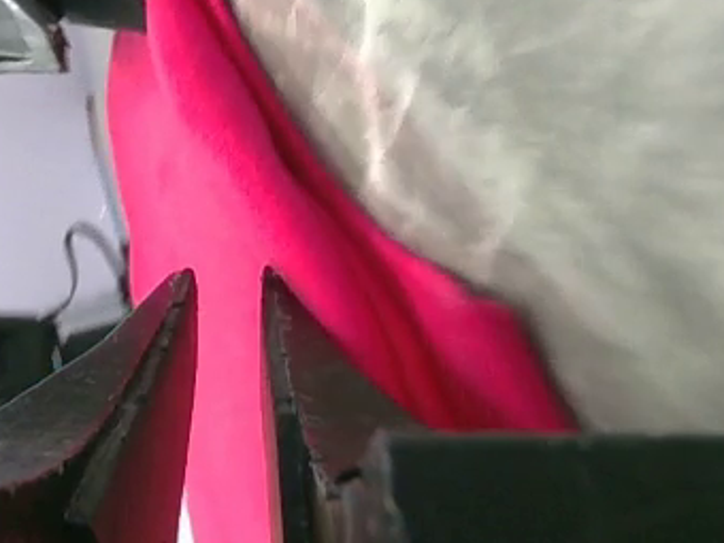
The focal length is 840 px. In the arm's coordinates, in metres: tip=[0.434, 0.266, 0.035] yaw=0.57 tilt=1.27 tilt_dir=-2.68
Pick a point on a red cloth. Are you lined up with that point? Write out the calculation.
Red cloth: at (228, 194)
Going straight down, the gripper lands at: (333, 263)
Error right in the image ≈ -0.016 m
Error up in the image ≈ 0.007 m
Image right, in the arm's axes = (cos(yaw), sin(yaw)) = (cos(0.57), sin(0.57)) = (0.842, 0.540)
Image up, in the arm's axes = (-sin(yaw), cos(yaw)) = (-0.540, 0.842)
Move = error right × image right + error up × image up = -0.016 × (0.842, 0.540) + 0.007 × (-0.540, 0.842) = (-0.017, -0.003) m
Goal = tip + move = (0.434, 0.266) + (-0.017, -0.003) = (0.417, 0.263) m
Distance to move = √((-0.017)² + (-0.003)²) = 0.017 m
Lined up (within 0.02 m)? 0.017 < 0.02, so yes
